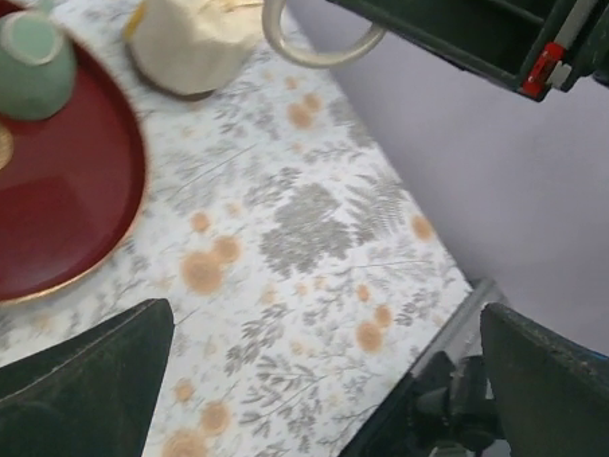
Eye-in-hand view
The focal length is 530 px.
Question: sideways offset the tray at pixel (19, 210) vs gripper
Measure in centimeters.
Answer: Left by 26.1 cm.

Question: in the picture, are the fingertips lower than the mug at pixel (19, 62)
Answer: Yes.

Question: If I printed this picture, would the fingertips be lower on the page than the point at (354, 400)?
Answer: No.

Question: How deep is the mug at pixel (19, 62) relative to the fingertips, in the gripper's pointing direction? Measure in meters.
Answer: 0.305 m.

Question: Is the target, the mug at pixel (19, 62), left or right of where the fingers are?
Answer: Left.

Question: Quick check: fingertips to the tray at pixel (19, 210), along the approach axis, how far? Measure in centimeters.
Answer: 22.3 cm.

